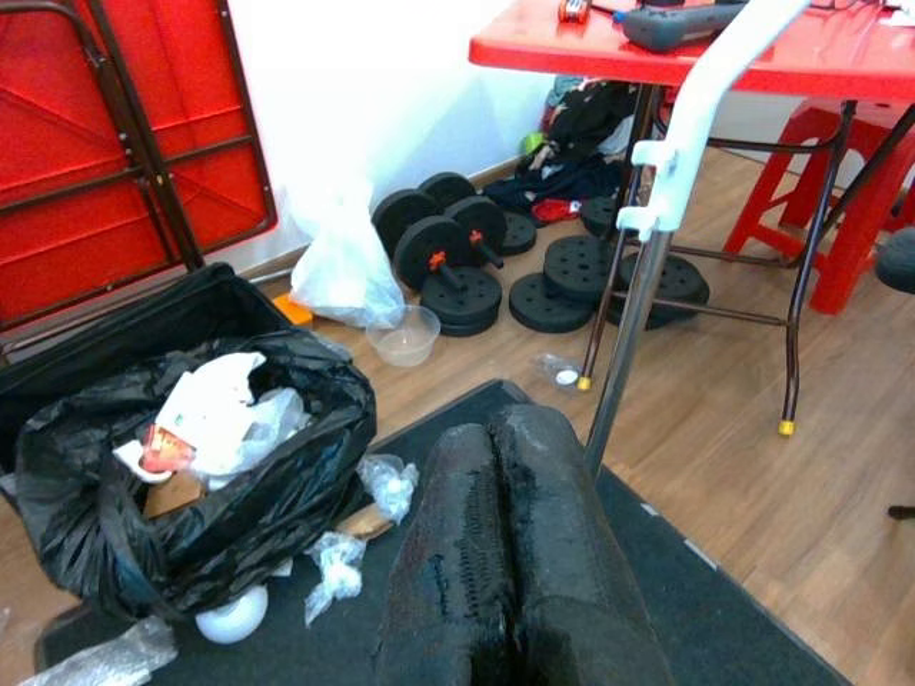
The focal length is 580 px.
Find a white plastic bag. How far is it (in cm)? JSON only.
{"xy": [340, 277], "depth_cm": 138.6}
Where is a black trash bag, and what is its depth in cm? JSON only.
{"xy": [173, 565], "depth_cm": 81.1}
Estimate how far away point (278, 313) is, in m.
1.057
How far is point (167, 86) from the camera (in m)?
1.105
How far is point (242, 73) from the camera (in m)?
1.176
